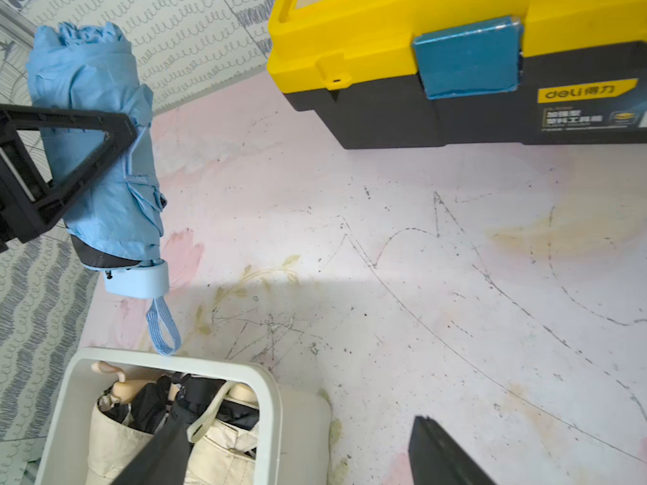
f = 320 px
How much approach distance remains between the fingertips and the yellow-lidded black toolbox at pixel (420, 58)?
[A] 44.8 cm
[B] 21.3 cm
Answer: [B]
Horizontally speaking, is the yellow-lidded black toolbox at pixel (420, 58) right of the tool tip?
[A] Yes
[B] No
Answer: [A]
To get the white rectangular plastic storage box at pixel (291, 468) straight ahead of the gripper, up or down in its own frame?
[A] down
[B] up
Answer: [A]
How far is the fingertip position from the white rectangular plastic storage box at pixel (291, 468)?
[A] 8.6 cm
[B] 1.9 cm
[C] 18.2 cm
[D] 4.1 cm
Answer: [C]
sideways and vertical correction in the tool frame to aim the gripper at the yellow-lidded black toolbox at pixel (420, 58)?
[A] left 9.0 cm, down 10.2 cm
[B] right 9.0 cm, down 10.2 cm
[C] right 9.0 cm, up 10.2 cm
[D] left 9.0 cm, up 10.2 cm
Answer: [C]
